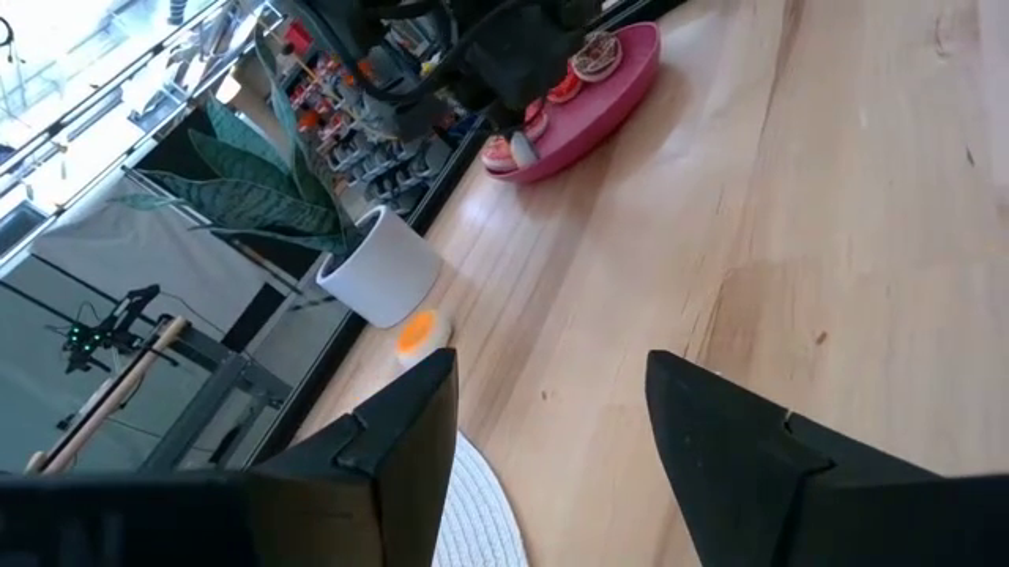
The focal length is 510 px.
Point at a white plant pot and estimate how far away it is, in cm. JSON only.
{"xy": [380, 282], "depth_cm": 44.9}
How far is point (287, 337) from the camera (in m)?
3.678
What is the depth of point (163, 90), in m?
3.913
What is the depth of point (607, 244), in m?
0.319
